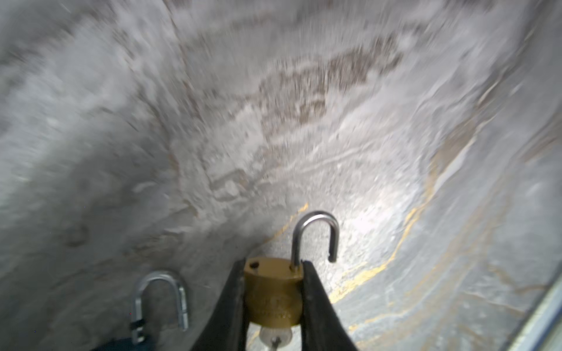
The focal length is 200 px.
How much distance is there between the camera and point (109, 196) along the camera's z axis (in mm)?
134

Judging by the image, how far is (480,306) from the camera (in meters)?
0.13

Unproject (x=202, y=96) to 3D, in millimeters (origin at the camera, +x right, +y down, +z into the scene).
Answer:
(-54, -46, 144)

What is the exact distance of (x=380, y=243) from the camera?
0.441 feet

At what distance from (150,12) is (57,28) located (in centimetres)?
7.0

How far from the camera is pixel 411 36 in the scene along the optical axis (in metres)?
0.15

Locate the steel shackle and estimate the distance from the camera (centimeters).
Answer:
(316, 237), 13.4 centimeters

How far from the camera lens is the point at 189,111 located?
0.466 ft

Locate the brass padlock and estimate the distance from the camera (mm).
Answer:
(274, 292), 76 mm

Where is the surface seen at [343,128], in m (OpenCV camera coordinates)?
(0.049, -0.024, 0.143)

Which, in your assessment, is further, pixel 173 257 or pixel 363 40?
pixel 363 40

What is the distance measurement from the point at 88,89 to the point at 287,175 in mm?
156

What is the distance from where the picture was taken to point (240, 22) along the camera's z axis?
0.494ft

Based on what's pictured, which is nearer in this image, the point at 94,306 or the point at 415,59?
the point at 94,306

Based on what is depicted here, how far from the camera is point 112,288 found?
128mm

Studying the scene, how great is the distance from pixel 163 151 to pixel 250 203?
70mm

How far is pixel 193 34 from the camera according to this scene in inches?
5.85

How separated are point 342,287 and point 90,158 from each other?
0.19 meters

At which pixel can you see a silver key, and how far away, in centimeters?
(275,337), 7.3 centimeters
